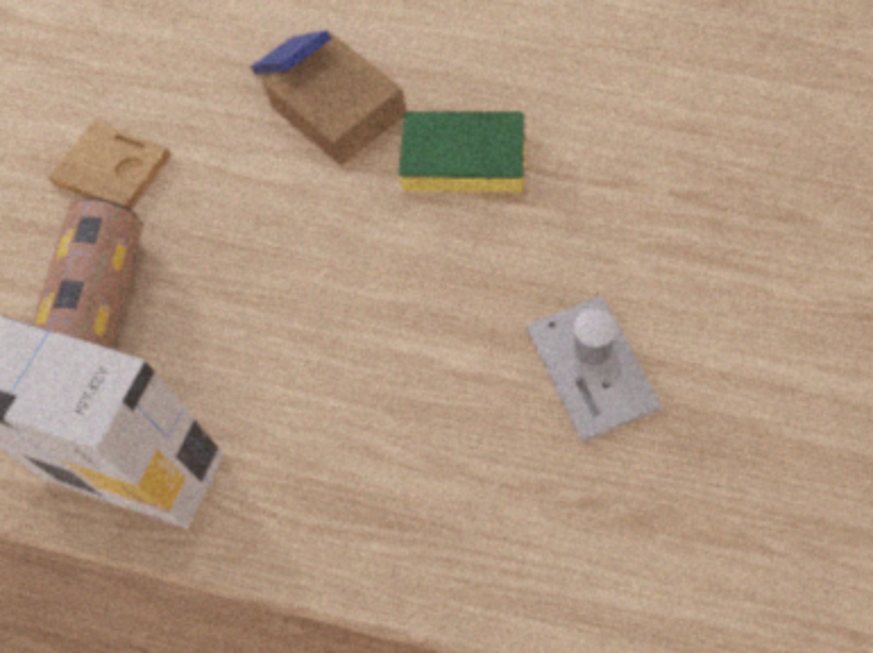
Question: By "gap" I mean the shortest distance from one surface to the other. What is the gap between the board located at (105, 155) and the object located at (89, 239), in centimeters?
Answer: 2 cm

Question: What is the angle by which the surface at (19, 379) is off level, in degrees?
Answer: 0 degrees

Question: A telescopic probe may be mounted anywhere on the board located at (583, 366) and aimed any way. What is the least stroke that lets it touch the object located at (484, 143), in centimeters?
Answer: 11 cm

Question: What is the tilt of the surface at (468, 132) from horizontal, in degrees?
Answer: 0 degrees

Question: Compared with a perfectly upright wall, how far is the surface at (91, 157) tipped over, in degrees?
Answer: 90 degrees

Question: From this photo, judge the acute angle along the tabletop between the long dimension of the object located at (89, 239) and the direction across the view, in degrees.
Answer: 85 degrees

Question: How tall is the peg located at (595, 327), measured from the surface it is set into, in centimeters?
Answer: 3 cm

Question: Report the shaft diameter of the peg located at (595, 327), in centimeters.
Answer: 3 cm

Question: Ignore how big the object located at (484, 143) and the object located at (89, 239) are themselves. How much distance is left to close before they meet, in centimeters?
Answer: 19 cm

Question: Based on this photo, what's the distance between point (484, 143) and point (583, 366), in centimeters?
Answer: 20 cm

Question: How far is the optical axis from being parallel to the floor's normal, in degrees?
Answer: 27 degrees

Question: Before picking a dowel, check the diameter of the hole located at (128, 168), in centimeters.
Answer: 2 cm

